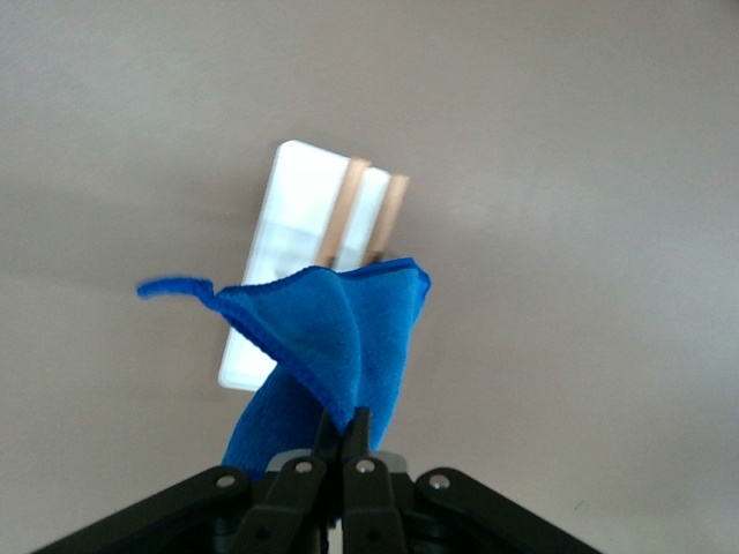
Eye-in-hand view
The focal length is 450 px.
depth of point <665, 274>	58 cm
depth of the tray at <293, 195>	40 cm
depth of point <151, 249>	38 cm
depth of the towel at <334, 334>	23 cm
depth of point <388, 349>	27 cm
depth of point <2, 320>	36 cm
